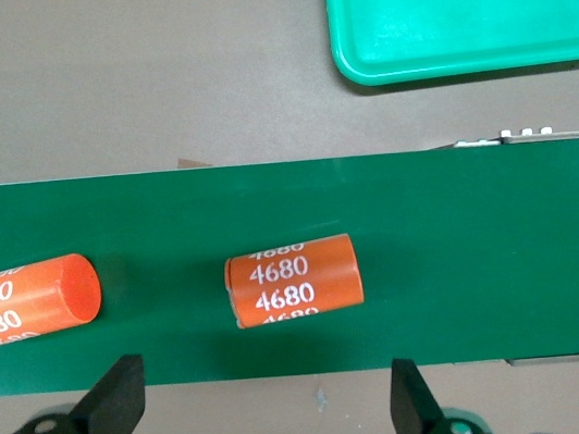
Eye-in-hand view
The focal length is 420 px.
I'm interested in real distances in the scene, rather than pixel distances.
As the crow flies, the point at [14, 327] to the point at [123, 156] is 157 millimeters.
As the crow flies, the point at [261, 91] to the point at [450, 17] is 165 millimeters.
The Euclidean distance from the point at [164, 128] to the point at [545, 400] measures 407 millimeters.
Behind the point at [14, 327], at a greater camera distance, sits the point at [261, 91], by 94 millimeters.
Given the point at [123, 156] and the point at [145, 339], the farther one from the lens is the point at [123, 156].
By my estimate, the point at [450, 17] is 337 millimeters from the camera.
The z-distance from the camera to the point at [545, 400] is 366 millimeters.
